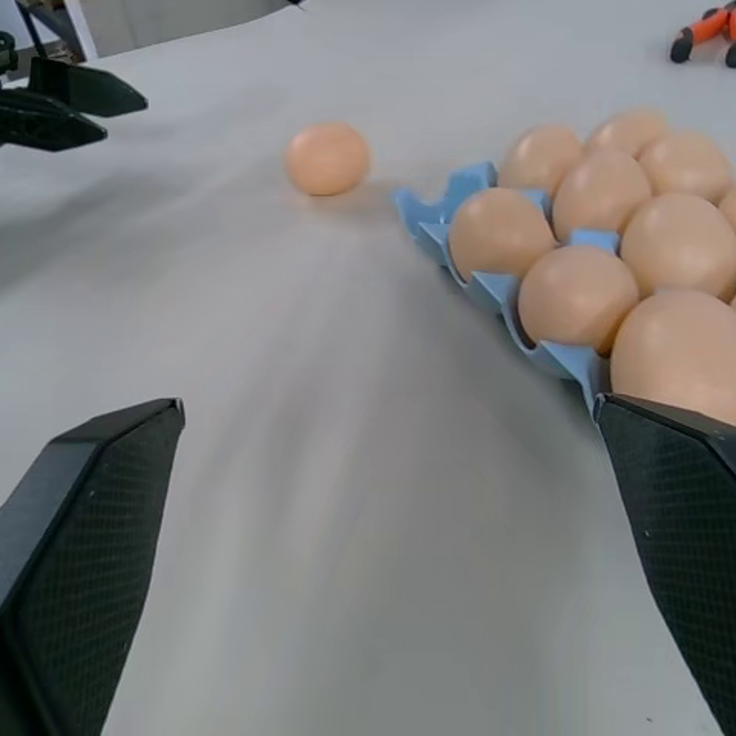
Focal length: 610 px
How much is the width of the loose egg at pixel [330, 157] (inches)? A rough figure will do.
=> 2 inches.
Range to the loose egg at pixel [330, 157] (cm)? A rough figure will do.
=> 33 centimetres.
